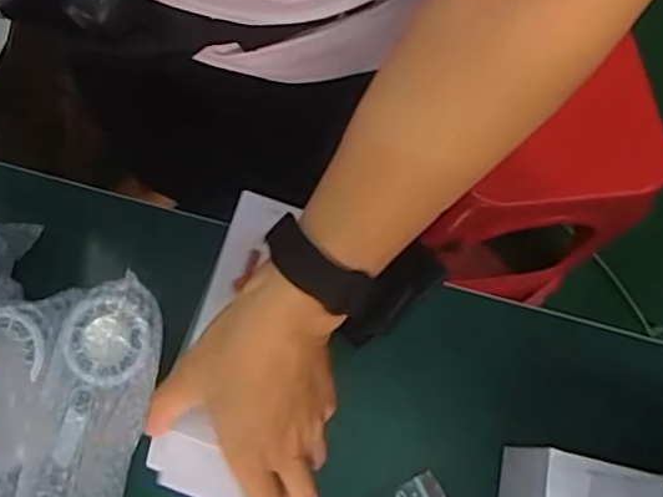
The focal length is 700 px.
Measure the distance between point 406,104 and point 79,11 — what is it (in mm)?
180

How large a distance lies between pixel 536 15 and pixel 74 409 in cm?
33.5

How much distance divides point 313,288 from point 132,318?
13.1cm

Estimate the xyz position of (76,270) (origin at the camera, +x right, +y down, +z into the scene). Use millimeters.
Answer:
(-215, 19, 558)

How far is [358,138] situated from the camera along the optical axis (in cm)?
36.5

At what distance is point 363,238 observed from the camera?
0.360 metres

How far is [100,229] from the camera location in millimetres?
582

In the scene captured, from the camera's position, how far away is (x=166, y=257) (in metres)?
0.618

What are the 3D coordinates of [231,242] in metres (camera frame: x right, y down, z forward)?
(-0.068, -0.005, 0.457)

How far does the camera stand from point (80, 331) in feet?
1.418

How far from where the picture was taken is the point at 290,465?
0.402 meters

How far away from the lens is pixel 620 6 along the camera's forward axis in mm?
310

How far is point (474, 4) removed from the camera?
32.7cm

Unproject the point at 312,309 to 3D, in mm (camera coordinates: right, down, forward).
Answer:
(-13, 31, 375)

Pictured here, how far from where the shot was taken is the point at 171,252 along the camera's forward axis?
2.035ft
